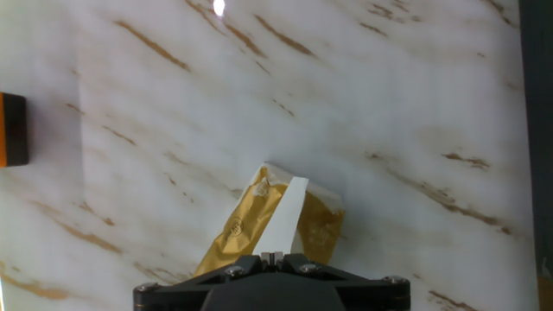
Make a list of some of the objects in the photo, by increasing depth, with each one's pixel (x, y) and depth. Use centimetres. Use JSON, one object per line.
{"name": "gold foil packet", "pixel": [321, 215], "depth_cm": 34.5}
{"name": "orange and black box", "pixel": [14, 150], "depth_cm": 38.1}

